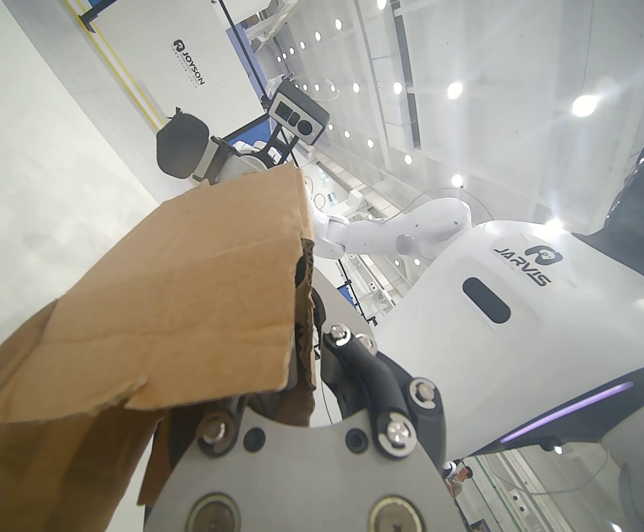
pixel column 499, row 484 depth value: 420 centimeters
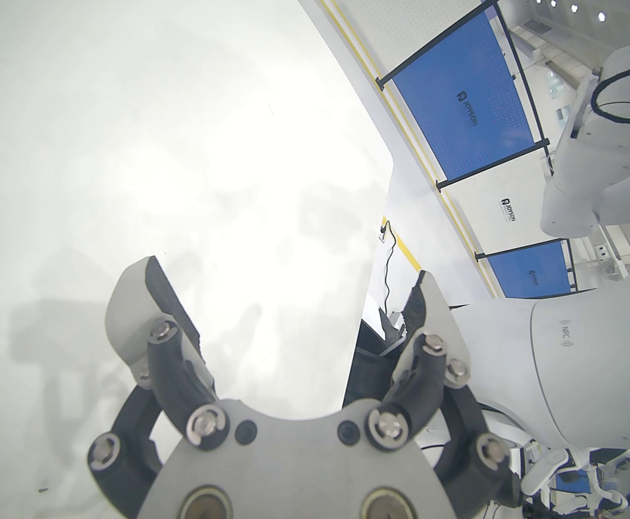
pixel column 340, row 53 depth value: 216 centimeters
